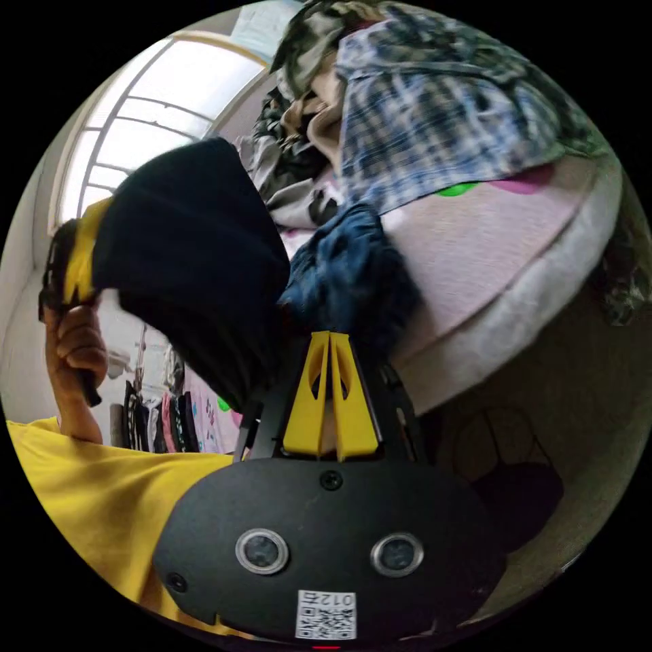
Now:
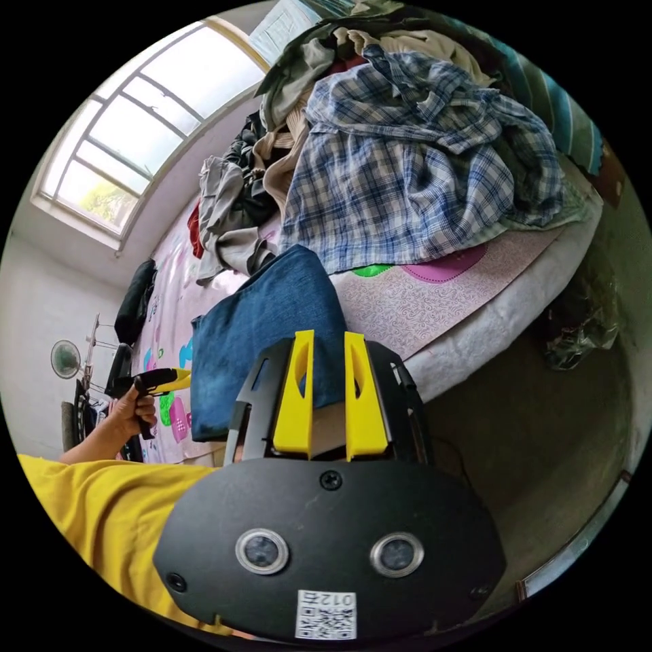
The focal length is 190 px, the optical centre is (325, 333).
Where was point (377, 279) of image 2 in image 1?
[466, 197]
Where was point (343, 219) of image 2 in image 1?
[409, 149]
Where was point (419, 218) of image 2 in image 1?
[491, 135]
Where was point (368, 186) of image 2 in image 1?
[429, 114]
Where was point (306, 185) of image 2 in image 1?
[361, 124]
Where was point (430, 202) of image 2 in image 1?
[499, 119]
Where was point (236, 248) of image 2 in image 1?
[289, 206]
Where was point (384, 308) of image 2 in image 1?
[486, 222]
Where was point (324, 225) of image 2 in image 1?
[389, 159]
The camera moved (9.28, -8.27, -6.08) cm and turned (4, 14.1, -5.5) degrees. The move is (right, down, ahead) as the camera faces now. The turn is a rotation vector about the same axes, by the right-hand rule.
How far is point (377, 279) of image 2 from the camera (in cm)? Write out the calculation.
Match in image 1: (466, 197)
Lens distortion: too large to triangulate
Depth by eye ≈ 32.8 cm
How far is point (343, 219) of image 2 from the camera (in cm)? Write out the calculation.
Match in image 1: (409, 149)
Lens distortion: too large to triangulate
Depth by eye ≈ 37.6 cm
